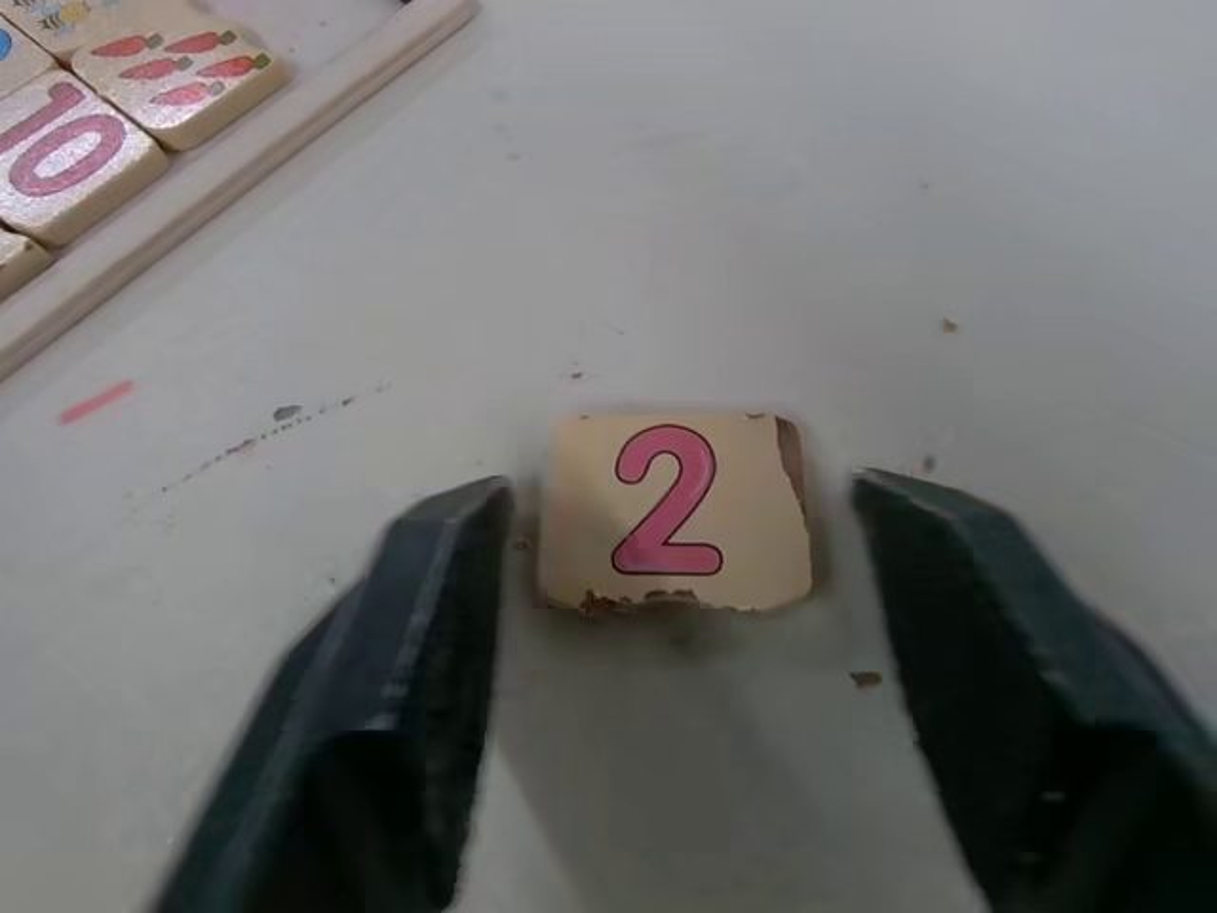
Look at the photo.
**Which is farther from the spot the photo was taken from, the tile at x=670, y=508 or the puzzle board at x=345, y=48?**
puzzle board

